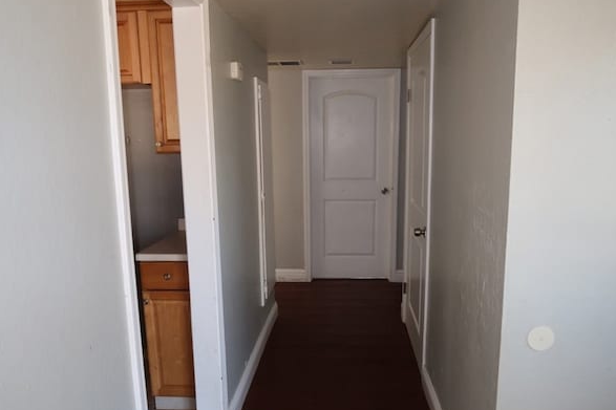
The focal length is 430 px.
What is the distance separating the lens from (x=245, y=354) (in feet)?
8.47

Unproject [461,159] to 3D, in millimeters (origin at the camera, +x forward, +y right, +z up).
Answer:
(1749, 628, 185)

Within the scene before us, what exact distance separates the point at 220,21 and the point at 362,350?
2.31m

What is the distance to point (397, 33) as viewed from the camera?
273 cm

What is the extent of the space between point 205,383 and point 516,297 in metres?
1.51

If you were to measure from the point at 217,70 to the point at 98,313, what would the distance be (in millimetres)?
1357

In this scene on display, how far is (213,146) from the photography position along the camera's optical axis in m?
1.97

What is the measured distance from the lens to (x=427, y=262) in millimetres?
2417

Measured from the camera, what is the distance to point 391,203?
174 inches

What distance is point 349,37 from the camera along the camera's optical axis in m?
2.83

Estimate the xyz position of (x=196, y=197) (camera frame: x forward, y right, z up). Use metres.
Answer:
(1.95, -0.50, 0.03)

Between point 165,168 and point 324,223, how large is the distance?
202cm

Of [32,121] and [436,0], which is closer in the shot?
[32,121]

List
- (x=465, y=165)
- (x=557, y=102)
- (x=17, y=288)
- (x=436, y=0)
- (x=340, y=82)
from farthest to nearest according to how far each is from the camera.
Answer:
(x=340, y=82) > (x=436, y=0) > (x=465, y=165) > (x=557, y=102) > (x=17, y=288)

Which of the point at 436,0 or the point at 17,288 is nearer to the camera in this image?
the point at 17,288

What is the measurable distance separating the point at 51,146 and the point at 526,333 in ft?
4.40

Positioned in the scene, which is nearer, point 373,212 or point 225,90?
point 225,90

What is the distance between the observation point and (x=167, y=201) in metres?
2.98

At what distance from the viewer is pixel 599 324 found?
4.10 feet

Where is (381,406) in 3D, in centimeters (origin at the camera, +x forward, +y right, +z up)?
(241, 42, -115)

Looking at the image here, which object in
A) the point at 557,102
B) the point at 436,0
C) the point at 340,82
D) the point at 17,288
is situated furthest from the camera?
the point at 340,82

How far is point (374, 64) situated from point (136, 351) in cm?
347

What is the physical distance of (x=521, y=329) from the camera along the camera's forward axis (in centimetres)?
127
